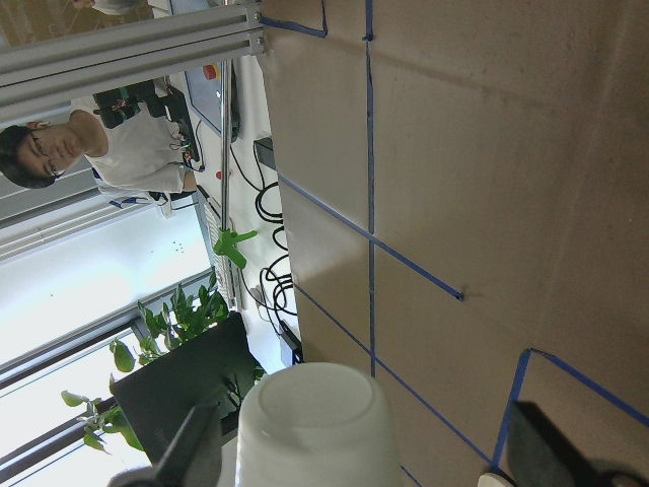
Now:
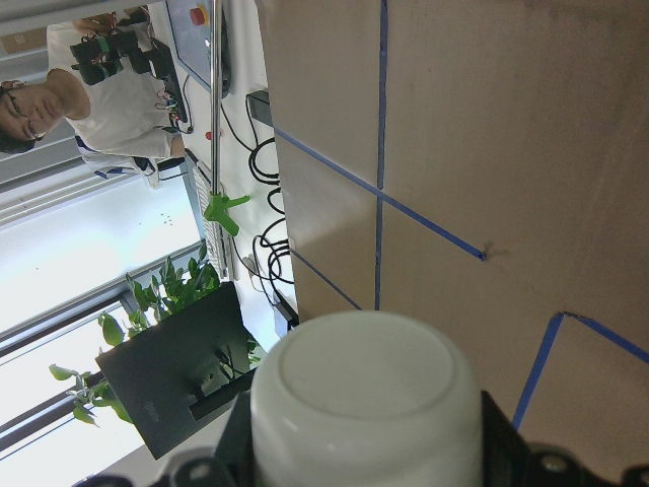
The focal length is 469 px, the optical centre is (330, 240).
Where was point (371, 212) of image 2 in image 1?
[364, 253]
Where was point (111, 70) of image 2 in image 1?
[129, 113]
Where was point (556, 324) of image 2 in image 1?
[525, 359]
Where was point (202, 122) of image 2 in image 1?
[213, 162]
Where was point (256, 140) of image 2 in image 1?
[262, 182]
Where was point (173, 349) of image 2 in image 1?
[183, 377]
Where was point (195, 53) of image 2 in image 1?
[207, 102]
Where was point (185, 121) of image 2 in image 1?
[197, 160]
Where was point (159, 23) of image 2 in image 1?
[175, 74]
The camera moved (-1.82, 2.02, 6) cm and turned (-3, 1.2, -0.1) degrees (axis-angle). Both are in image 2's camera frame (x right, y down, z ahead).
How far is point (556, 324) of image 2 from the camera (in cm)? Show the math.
Match in image 1: (525, 359)
Lens distortion: small
With the camera's turn undone = (525, 359) rotated by (3, -1.2, 0.1) degrees = (511, 333)
Disparity in x = 511 - 556 = -45 px
Pixels from centre = 511 - 330 = 181 px
Depth = (focal length · move right - pixels from centre · move ahead) / disparity = (469 · (-1.82) - 181 · 6) / (-45) = (-853.58 - 1086) / (-45) = -1939.58 / (-45) = 43.1 cm
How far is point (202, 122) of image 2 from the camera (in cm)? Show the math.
Match in image 1: (213, 162)
Lens distortion: small
With the camera's turn undone = (213, 162) rotated by (3, -1.2, 0.1) degrees = (201, 136)
Disparity in y = 136 - 122 = 14 px
Pixels from centre = 136 - 240 = -104 px
Depth = (focal length · move down - pixels from centre · move ahead) / disparity = (469 · 2.02 - (-104) · 6) / 14 = (947.38 - (-624)) / 14 = 1571.38 / 14 = 112.2 cm
